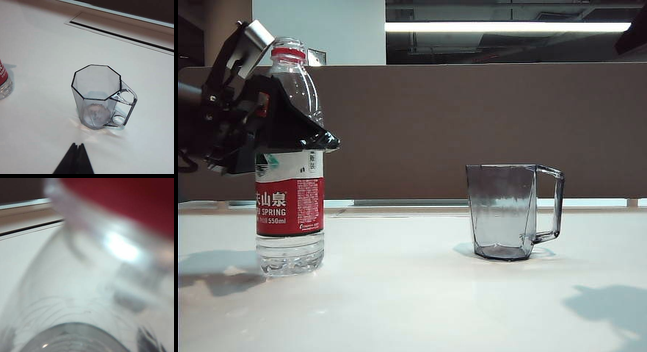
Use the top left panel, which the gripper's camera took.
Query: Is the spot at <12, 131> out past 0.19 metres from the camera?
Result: yes
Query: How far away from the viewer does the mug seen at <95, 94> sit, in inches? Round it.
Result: about 13 inches
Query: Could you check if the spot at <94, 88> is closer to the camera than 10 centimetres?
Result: no
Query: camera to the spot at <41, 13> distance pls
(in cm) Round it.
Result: about 64 centimetres
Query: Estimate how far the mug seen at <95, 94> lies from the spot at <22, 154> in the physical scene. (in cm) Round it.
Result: about 17 centimetres
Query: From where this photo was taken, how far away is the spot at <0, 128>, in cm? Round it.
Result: about 32 centimetres
